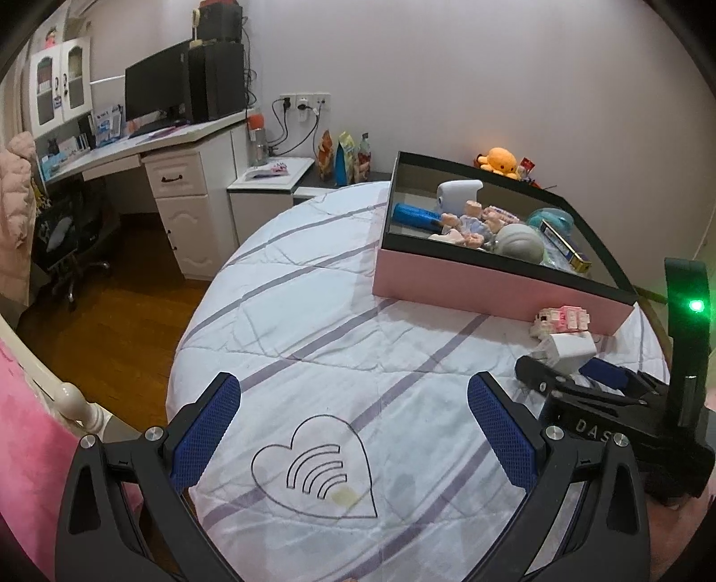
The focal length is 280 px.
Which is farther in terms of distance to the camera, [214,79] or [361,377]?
[214,79]

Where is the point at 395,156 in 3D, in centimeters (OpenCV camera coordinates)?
(21.3, -67.1, 120.3)

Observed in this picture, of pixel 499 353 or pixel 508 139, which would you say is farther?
pixel 508 139

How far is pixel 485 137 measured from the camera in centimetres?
105.4

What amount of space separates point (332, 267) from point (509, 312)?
160 mm

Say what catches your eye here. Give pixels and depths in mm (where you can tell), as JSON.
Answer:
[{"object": "pink blanket", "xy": [23, 448]}, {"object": "wooden floor", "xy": [103, 323]}, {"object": "orange plush", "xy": [501, 161], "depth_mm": 956}, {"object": "charger", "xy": [568, 352], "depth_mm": 147}]

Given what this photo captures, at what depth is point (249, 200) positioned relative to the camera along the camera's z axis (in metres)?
1.048

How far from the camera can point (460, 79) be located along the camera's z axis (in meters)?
0.880

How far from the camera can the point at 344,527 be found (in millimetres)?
102

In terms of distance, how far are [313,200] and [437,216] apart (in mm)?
155

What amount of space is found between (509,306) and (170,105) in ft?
5.141

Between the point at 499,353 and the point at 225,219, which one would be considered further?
the point at 225,219

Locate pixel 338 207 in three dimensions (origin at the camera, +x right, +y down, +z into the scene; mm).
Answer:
(-15, -107, 325)

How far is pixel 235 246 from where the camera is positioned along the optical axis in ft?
3.932

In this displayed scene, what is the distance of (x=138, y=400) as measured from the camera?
761mm

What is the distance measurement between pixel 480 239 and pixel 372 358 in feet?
0.400

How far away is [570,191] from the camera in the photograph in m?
1.113

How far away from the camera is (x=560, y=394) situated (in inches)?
4.13
